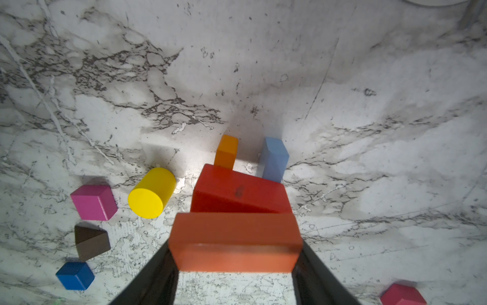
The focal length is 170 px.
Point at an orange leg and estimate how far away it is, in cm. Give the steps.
Location: (226, 152)
Edge pixels: (217, 149), (236, 154)
Size in the image = sqrt((236 - 217)^2 + (154 - 149)^2) = 20 px
Real size: about 1.4 cm
Depth = focal length * real size / size in the image = 170 * 1.4 / 20 = 11.9 cm
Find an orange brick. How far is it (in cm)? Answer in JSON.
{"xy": [235, 238], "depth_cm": 7.5}
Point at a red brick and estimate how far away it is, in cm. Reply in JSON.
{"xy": [237, 190], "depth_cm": 10.5}
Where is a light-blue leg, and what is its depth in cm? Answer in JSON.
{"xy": [274, 158], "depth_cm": 11.9}
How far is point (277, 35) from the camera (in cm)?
11.6
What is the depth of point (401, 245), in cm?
17.9
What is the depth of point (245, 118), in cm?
13.9
